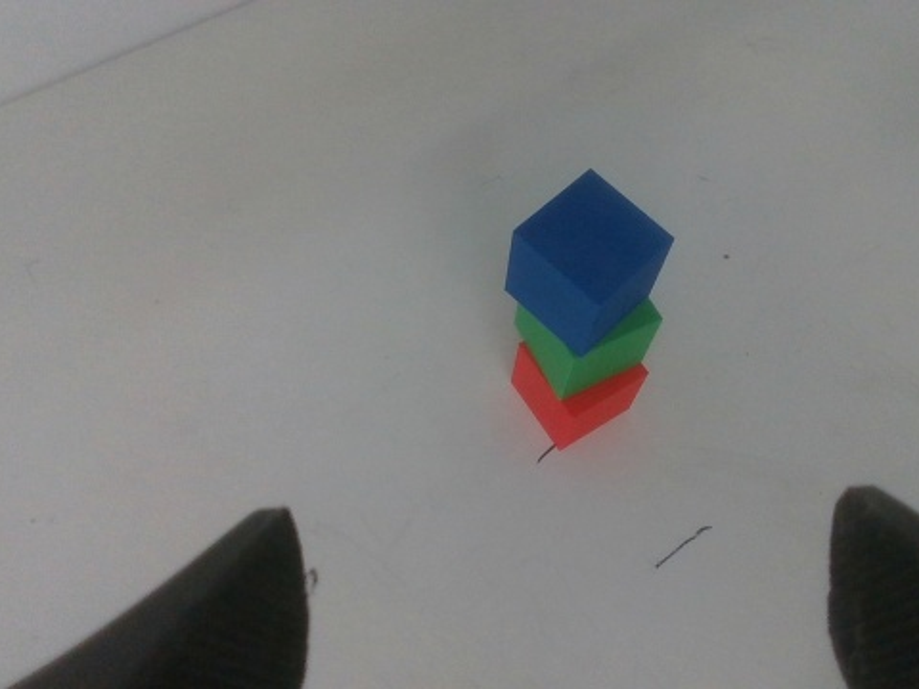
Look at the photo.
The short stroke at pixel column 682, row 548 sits 0.460 metres from the camera.
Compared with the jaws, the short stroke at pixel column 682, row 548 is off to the right.
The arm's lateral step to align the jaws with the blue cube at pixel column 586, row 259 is 0.014 metres to the right.
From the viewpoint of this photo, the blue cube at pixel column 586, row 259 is 0.359 metres away.
